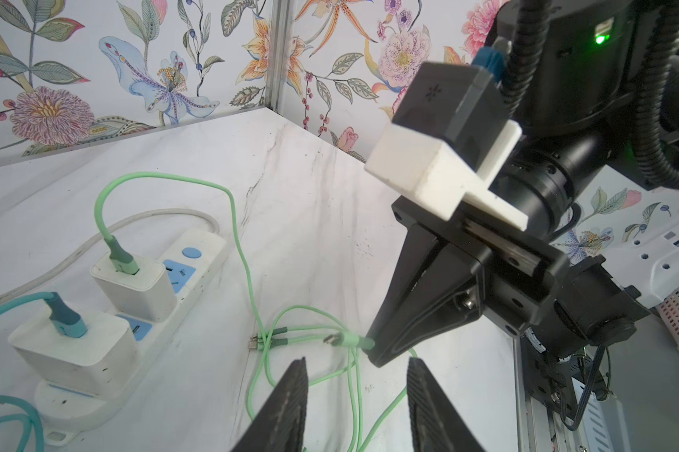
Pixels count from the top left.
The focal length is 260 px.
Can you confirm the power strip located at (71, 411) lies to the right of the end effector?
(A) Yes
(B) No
(B) No
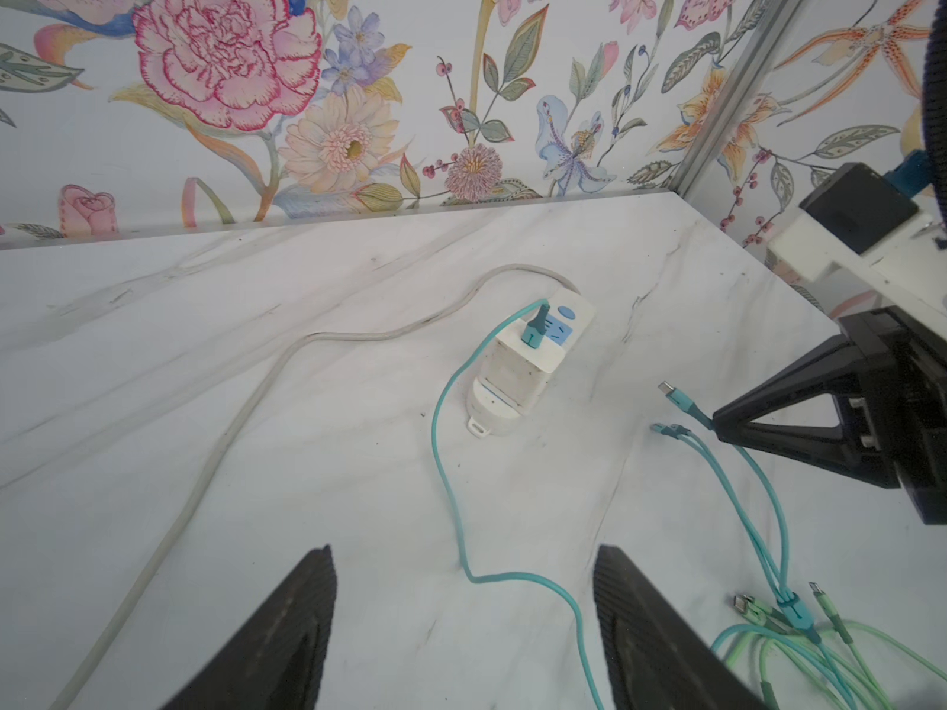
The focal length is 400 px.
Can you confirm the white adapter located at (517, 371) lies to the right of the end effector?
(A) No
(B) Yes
(B) Yes
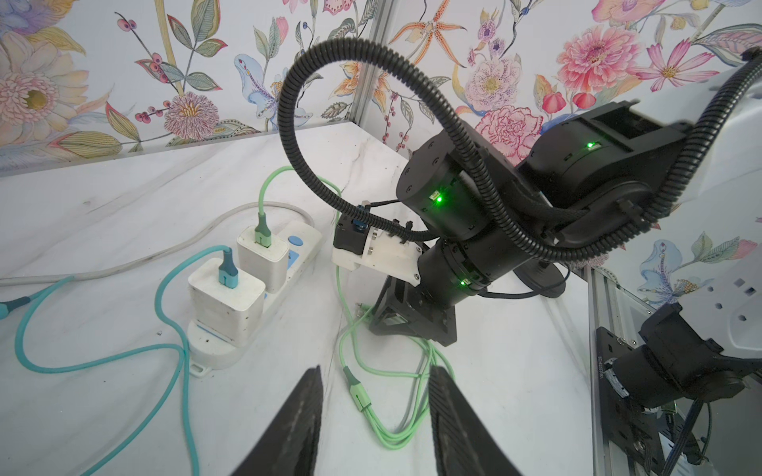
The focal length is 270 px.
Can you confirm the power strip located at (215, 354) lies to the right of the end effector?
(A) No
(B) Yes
(A) No
